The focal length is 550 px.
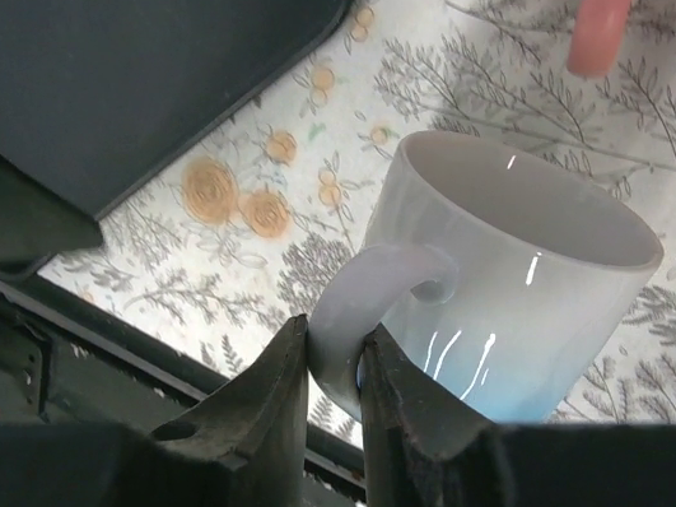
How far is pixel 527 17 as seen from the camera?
0.803ft

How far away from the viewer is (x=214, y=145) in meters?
0.324

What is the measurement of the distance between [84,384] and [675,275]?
394 millimetres

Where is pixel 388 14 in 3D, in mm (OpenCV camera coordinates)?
(25, -116, 268)

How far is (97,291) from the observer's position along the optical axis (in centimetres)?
38.9

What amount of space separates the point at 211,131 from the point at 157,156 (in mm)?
44

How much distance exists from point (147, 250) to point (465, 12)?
240 mm

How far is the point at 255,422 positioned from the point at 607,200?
156 millimetres

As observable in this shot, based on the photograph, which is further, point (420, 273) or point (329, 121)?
point (329, 121)

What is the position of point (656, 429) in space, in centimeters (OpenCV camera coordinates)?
(1.9, 1.1, 3.3)

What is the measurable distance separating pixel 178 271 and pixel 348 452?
156 mm

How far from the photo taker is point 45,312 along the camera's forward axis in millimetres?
418

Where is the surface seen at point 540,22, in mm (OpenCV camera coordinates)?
(89, -102, 243)

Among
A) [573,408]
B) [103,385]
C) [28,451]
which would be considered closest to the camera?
[28,451]

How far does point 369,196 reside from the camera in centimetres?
29.2

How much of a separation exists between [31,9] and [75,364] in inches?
9.82

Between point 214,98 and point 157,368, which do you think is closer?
point 214,98

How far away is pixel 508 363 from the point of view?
151 mm

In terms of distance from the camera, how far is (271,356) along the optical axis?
0.364 ft

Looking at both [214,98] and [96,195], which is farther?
[96,195]

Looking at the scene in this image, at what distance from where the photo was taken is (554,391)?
0.161 meters

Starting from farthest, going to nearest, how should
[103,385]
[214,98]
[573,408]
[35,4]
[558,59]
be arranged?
[103,385] > [35,4] > [214,98] > [573,408] > [558,59]

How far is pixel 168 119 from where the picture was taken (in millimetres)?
331
